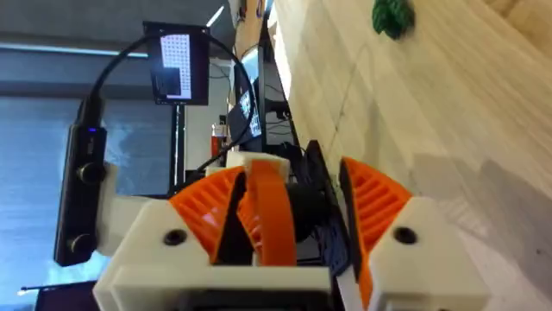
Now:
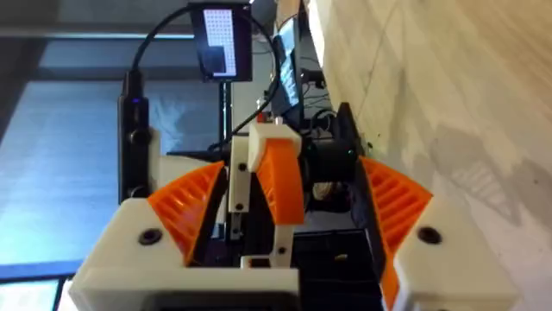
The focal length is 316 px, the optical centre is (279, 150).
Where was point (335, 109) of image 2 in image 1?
[303, 146]
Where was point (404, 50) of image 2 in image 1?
[383, 95]
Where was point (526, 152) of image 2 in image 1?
[526, 216]
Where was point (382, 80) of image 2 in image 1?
[357, 122]
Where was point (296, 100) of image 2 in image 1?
[258, 131]
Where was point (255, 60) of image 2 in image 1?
[212, 84]
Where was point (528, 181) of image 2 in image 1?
[529, 247]
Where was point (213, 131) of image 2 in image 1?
[163, 156]
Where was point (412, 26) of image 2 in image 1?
[392, 72]
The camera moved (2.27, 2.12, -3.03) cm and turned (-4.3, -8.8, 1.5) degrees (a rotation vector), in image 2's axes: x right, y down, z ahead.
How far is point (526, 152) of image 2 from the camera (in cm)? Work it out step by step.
Match in image 1: (526, 216)
Lens distortion: small
With the camera's turn undone = (526, 216) rotated by (4.3, 8.8, -1.5) degrees = (613, 192)
Shift in x = 613 − 526 = 87 px
Pixels from centre = 613 − 279 = 334 px
Depth = (focal length × move right − pixels from centre × move ahead) / shift = (316 × 2.27 − 334 × (-3.03)) / 87 = (717.32 − (-1012.02)) / 87 = 1729.34 / 87 = 19.9 cm
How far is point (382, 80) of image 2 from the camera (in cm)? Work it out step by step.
Match in image 1: (357, 122)
Lens distortion: small
With the camera's turn undone = (357, 122) rotated by (4.3, 8.8, -1.5) degrees = (411, 93)
Shift in x = 411 − 382 = 29 px
Pixels from centre = 411 − 279 = 132 px
Depth = (focal length × move right − pixels from centre × move ahead) / shift = (316 × 2.27 − 132 × (-3.03)) / 29 = (717.32 − (-399.96)) / 29 = 1117.28 / 29 = 38.5 cm
